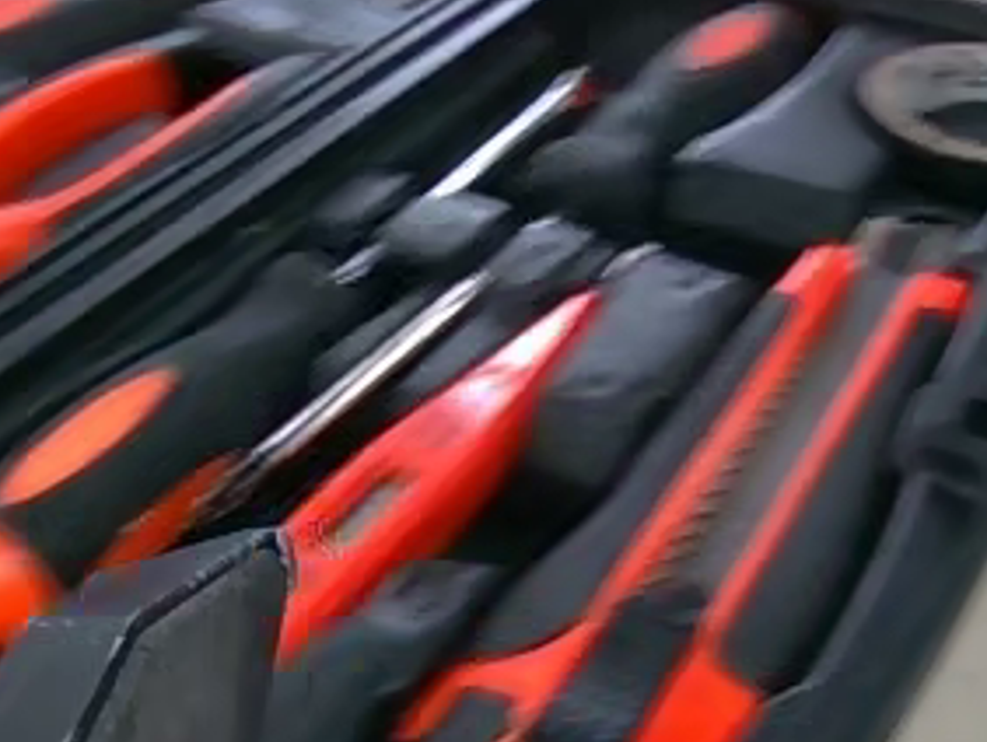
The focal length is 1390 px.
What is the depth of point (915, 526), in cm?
17.8
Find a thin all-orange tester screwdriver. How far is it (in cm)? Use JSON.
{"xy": [442, 453], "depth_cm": 19.4}
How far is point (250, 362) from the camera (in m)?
0.209
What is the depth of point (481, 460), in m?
0.196
